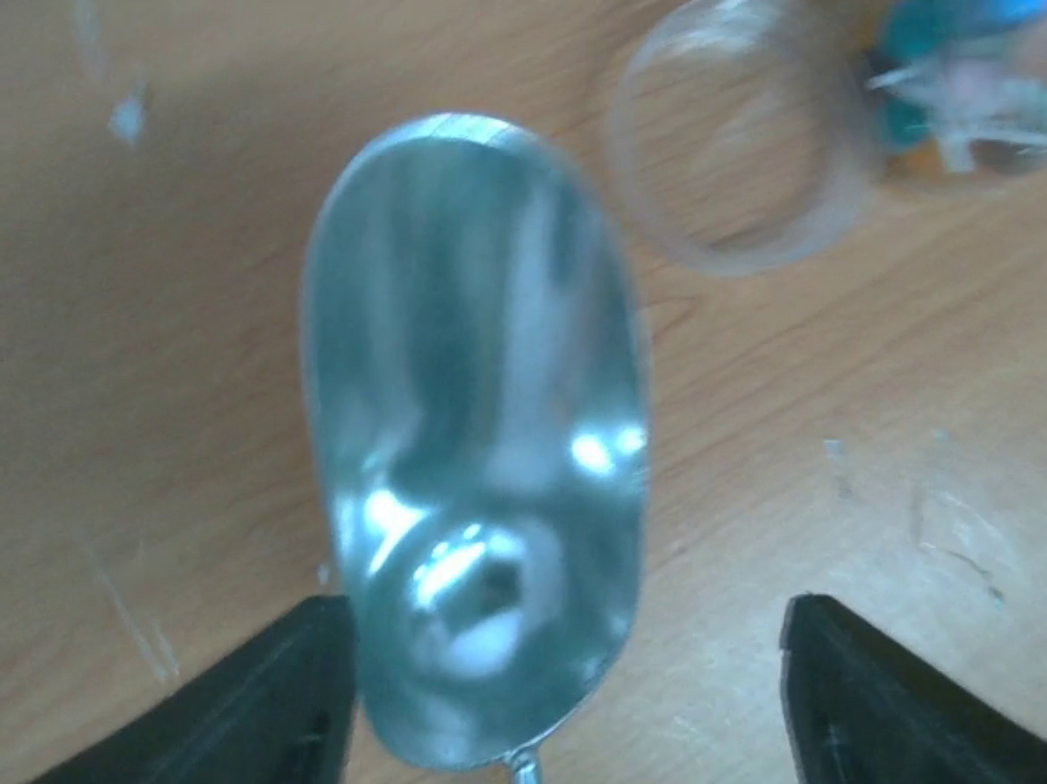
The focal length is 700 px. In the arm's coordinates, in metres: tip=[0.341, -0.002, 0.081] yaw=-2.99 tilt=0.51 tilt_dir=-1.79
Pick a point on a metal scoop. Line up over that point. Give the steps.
Metal scoop: pixel (475, 437)
Spot straight below the gripper: (531, 576)
Offset right in the image: about -0.011 m
Offset up in the image: about 0.027 m
Image right, in the arm's axes = (cos(yaw), sin(yaw)) = (cos(-2.99), sin(-2.99)) = (-0.989, -0.151)
Image up, in the arm's axes = (-sin(yaw), cos(yaw)) = (0.151, -0.989)
Move = offset right * image right + offset up * image up = -0.011 * (-0.989, -0.151) + 0.027 * (0.151, -0.989) = (0.015, -0.025) m
New position = tip + move = (0.341, -0.002) + (0.015, -0.025) = (0.356, -0.027) m
Distance to move = sqrt(0.015^2 + (-0.025)^2) = 0.029 m
Already lined up (within 0.02 m)? 0.029 >= 0.02, so no
